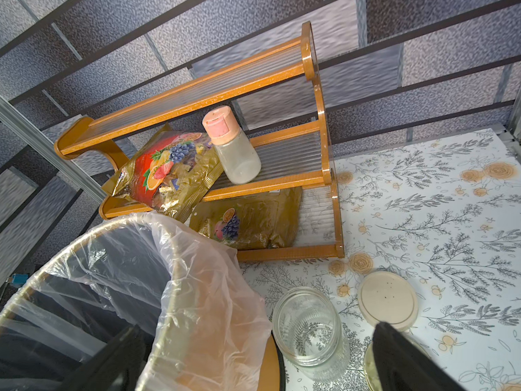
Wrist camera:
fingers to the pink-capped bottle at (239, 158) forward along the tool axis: 0.308 m
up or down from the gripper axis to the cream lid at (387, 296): down
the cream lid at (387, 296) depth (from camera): 0.347 m
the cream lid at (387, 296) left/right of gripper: right
